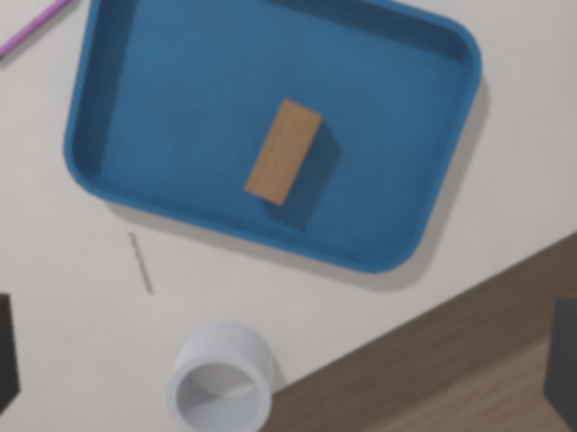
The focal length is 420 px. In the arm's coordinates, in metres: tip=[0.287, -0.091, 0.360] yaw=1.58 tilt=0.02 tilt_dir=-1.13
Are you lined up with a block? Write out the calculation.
Block: at (283, 152)
Where the gripper would land: (293, 140)
Gap right in the picture ≈ -0.009 m
Gap up in the picture ≈ -0.011 m
Picture right, in the arm's axes = (cos(yaw), sin(yaw)) = (cos(1.58), sin(1.58)) = (-0.009, 1.000)
Picture up, in the arm's axes = (-sin(yaw), cos(yaw)) = (-1.000, -0.009)
Move = gap right * picture right + gap up * picture up = -0.009 * (-0.009, 1.000) + (-0.011) * (-1.000, -0.009) = (0.011, -0.009) m
Goal = tip + move = (0.287, -0.091) + (0.011, -0.009) = (0.298, -0.100) m
Distance to move = sqrt(0.011^2 + (-0.009)^2) = 0.014 m
Lined up (within 0.02 m)? 0.014 < 0.02, so yes
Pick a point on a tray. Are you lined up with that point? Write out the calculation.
Tray: at (223, 80)
Where the gripper would land: (293, 140)
Gap right in the picture ≈ -0.063 m
Gap up in the picture ≈ 0.047 m
Picture right, in the arm's axes = (cos(yaw), sin(yaw)) = (cos(1.58), sin(1.58)) = (-0.009, 1.000)
Picture up, in the arm's axes = (-sin(yaw), cos(yaw)) = (-1.000, -0.009)
Move = gap right * picture right + gap up * picture up = -0.063 * (-0.009, 1.000) + 0.047 * (-1.000, -0.009) = (-0.046, -0.063) m
Goal = tip + move = (0.287, -0.091) + (-0.046, -0.063) = (0.241, -0.154) m
Distance to move = sqrt((-0.046)^2 + (-0.063)^2) = 0.078 m
Lined up (within 0.02 m)? 0.078 >= 0.02, so no
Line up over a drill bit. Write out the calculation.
Drill bit: at (142, 265)
Where the gripper would land: (293, 140)
Gap right in the picture ≈ -0.144 m
Gap up in the picture ≈ -0.129 m
Picture right, in the arm's axes = (cos(yaw), sin(yaw)) = (cos(1.58), sin(1.58)) = (-0.009, 1.000)
Picture up, in the arm's axes = (-sin(yaw), cos(yaw)) = (-1.000, -0.009)
Move = gap right * picture right + gap up * picture up = -0.144 * (-0.009, 1.000) + (-0.129) * (-1.000, -0.009) = (0.130, -0.143) m
Goal = tip + move = (0.287, -0.091) + (0.130, -0.143) = (0.417, -0.234) m
Distance to move = sqrt(0.130^2 + (-0.143)^2) = 0.193 m
Lined up to begin with (within 0.02 m)? 0.193 >= 0.02, so no
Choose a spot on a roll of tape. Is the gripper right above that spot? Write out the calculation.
Roll of tape: at (217, 409)
Where the gripper would land: (293, 140)
Gap right in the picture ≈ -0.072 m
Gap up in the picture ≈ -0.272 m
Picture right, in the arm's axes = (cos(yaw), sin(yaw)) = (cos(1.58), sin(1.58)) = (-0.009, 1.000)
Picture up, in the arm's axes = (-sin(yaw), cos(yaw)) = (-1.000, -0.009)
Move = gap right * picture right + gap up * picture up = -0.072 * (-0.009, 1.000) + (-0.272) * (-1.000, -0.009) = (0.273, -0.070) m
Goal = tip + move = (0.287, -0.091) + (0.273, -0.070) = (0.560, -0.161) m
Distance to move = sqrt(0.273^2 + (-0.070)^2) = 0.282 m
Lined up (within 0.02 m)? 0.282 >= 0.02, so no
